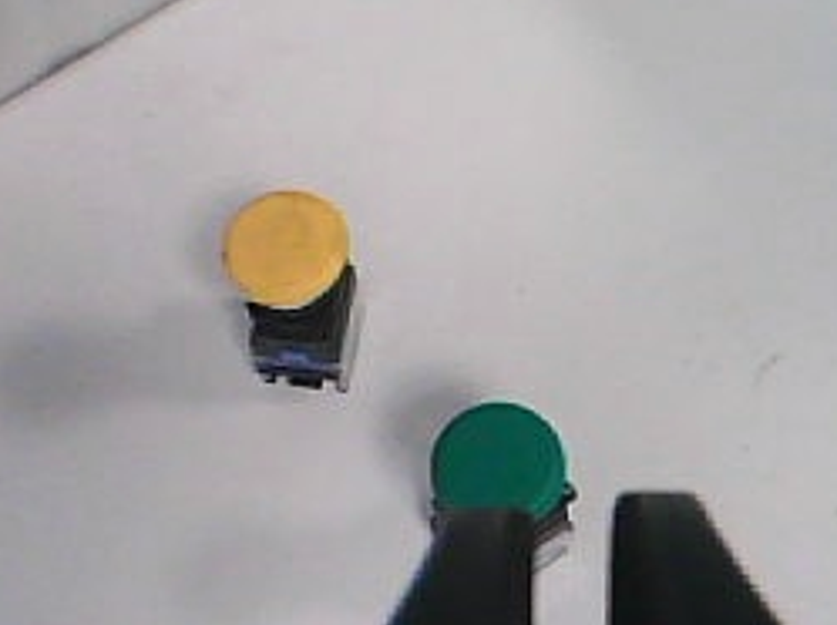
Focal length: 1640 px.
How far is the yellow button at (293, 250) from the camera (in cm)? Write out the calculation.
Actual size ≈ 3.7 cm
Edges: (223, 250), (347, 250)
Apparent size = 347 - 223 = 124 px
Depth = focal length · actual size / apparent size = 1640 · 3.7 / 124 = 48.9 cm
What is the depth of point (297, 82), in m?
0.613
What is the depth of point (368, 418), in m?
0.550
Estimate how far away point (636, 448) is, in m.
0.548
